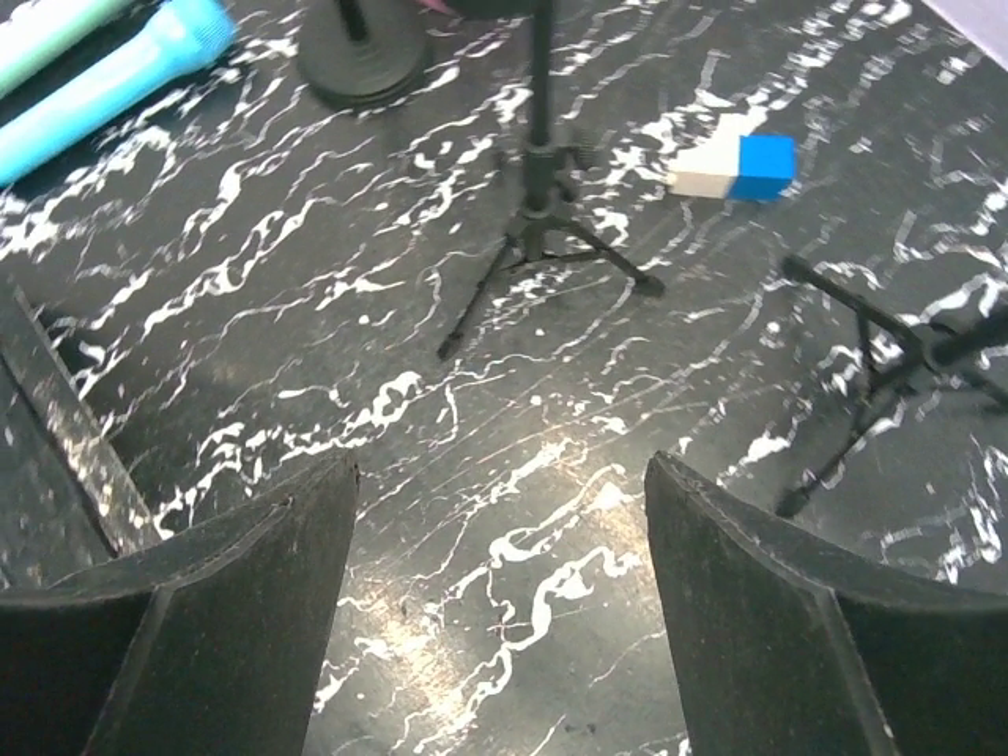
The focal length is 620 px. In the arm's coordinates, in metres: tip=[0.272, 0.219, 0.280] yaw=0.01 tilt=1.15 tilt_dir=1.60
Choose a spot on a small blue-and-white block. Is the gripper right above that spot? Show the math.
Small blue-and-white block: at (753, 169)
Spot straight below the gripper: (519, 528)
Offset right in the image ≈ 0.163 m
Offset up in the image ≈ 0.238 m
Image right, in the arm's axes = (cos(yaw), sin(yaw)) = (cos(0.01), sin(0.01)) = (1.000, 0.010)
Image up, in the arm's axes = (-sin(yaw), cos(yaw)) = (-0.010, 1.000)
Move = offset right * image right + offset up * image up = 0.163 * (1.000, 0.010) + 0.238 * (-0.010, 1.000) = (0.161, 0.240) m
New position = tip + move = (0.272, 0.219) + (0.161, 0.240) = (0.433, 0.459) m
Distance to move = sqrt(0.161^2 + 0.240^2) = 0.289 m
Lined up (within 0.02 m)? 0.289 >= 0.02, so no
